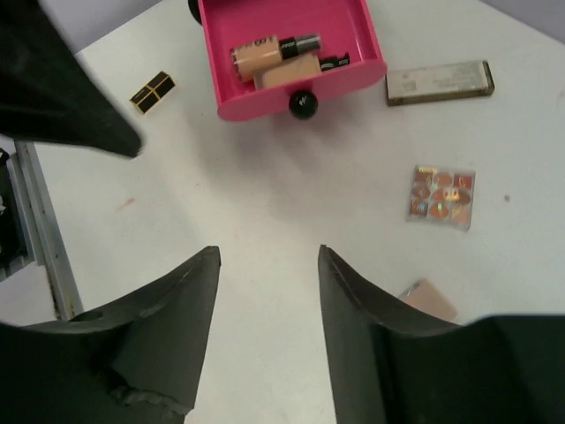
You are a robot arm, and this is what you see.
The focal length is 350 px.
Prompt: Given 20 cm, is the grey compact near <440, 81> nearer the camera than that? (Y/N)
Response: N

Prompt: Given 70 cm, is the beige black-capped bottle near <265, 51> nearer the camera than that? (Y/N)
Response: Y

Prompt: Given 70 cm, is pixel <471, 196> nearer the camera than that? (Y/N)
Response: Y

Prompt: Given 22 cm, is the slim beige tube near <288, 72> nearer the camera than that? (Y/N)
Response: N

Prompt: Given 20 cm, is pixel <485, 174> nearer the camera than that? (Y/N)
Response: N

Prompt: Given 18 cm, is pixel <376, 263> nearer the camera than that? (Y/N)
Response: N

